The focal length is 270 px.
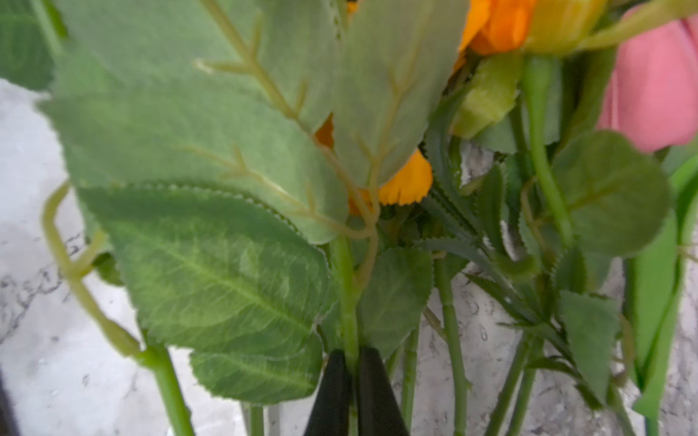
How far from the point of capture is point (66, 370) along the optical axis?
3.67 inches

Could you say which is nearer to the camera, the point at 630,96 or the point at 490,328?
the point at 630,96

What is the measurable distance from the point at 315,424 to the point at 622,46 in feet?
0.429

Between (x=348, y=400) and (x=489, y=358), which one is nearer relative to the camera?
(x=348, y=400)

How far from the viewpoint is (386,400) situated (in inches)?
2.76

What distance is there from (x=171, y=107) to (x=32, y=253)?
3.28 inches

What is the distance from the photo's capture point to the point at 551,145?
8.0cm

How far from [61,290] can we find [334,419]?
9.9 centimetres

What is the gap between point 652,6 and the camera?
6.3 cm

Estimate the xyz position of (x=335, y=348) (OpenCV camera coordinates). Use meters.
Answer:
(-0.004, 0.038, 0.085)

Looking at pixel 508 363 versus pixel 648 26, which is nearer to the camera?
pixel 648 26

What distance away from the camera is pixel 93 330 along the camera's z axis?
3.68 inches

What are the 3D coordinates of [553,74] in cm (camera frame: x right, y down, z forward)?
(5.5, -3.6, 7.2)

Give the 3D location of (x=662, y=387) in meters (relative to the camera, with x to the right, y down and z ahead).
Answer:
(0.136, 0.069, 0.118)

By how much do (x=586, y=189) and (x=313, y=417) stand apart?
0.092 meters

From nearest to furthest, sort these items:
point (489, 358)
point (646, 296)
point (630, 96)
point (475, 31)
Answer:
point (475, 31) → point (630, 96) → point (646, 296) → point (489, 358)

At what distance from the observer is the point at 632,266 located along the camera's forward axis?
10.6 centimetres

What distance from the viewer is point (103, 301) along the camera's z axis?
9.3cm

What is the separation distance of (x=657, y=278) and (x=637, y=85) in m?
0.070

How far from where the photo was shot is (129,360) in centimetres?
9.8

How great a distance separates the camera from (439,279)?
118 millimetres

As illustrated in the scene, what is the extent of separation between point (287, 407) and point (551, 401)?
14.4cm

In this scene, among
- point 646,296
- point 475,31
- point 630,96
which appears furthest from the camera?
point 646,296
